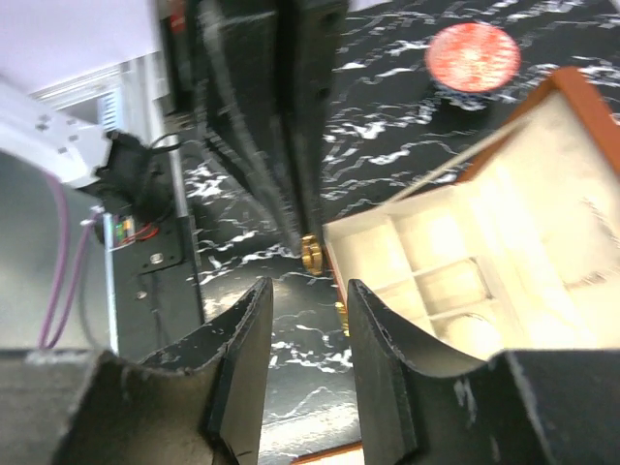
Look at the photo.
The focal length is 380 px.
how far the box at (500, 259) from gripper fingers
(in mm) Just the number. 334
